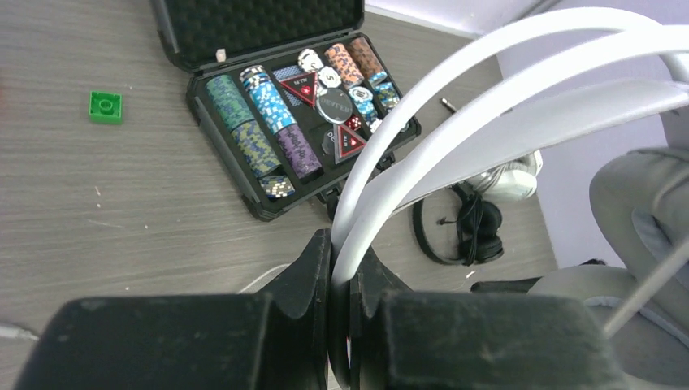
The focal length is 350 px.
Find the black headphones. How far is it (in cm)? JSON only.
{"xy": [479, 215], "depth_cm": 63.2}
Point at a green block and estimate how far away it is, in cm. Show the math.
Pixel: (106, 101)
Opposite edges: (106, 92), (106, 123)
Apparent size = 123 - 92 = 31 px
True size ≈ 3.8 cm
Distance = focal length * true size / apparent size = 350 * 3.8 / 31 = 42.9 cm
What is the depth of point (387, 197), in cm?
9.9
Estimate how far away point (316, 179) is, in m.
0.49
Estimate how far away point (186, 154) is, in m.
0.47
